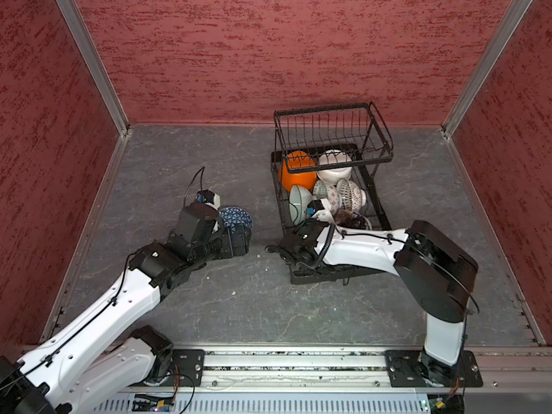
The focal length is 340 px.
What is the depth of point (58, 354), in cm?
42.8
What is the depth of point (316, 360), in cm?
76.9
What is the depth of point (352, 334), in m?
0.804
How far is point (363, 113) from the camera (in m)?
0.947
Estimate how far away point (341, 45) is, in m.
1.020
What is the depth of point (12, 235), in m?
0.741
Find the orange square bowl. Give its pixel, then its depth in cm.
(308, 181), 101.2 cm
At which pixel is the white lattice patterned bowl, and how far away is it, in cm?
(351, 198), 92.2 cm
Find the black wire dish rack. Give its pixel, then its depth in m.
(308, 141), 0.927 m
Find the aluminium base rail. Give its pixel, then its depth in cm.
(225, 368), 76.4 cm
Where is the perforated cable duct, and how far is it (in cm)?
(409, 404), 71.8 cm
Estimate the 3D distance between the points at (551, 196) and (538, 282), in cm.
22.5
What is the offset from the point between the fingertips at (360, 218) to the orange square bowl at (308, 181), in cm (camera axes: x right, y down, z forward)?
-11.4, -8.3, 15.9
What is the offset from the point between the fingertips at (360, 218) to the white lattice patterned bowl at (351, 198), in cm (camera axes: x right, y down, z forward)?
-0.8, -4.3, 6.9
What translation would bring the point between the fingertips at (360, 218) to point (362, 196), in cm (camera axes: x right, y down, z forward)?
2.9, -4.3, 9.7
